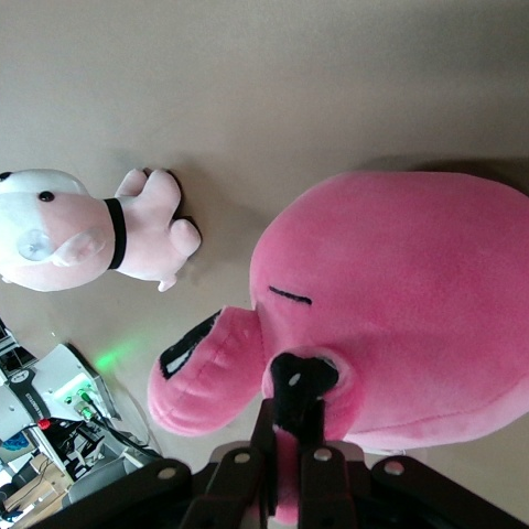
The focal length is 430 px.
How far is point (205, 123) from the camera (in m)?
0.381
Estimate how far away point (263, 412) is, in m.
0.149
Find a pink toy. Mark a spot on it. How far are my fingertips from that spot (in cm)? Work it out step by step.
Where the fingertips would meet: pixel (293, 421), depth ≈ 16.4 cm
Pink toy: pixel (440, 287), depth ≈ 17.9 cm
Ahead = object depth - fingertip depth = 17.9 - 16.4 = 1.5 cm
Right of the fingertips ≈ 6.1 cm
Down from the fingertips ≈ -5.1 cm
Total distance = √(ahead² + right² + down²) = √(1.5² + 6.1² + (-5.1)²) = 8.1 cm
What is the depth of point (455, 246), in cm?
18.4
